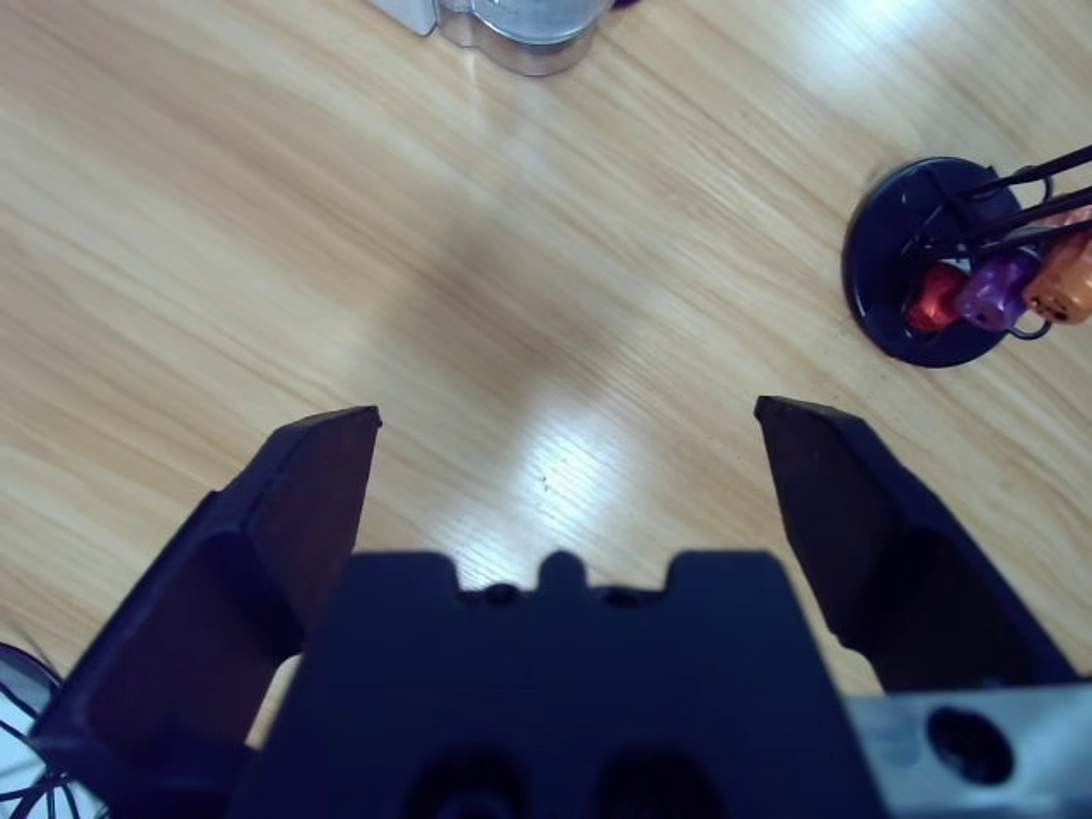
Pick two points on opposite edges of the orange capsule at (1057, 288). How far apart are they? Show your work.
Actual span ≈ 3.1 cm
Endpoints: (1057, 241), (1057, 323)
Span in pixels = 323 − 241 = 82 px
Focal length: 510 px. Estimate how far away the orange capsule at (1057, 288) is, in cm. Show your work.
Distance from the camera = focal length × actual span / span in pixels = 510 × 3.1 / 82 = 19.3 cm
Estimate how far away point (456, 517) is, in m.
0.271
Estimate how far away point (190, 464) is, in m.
0.256
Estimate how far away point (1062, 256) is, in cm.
18.4
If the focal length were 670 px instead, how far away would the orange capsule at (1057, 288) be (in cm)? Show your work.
Distance from the camera = focal length × actual span / span in pixels = 670 × 3.1 / 82 = 25.3 cm
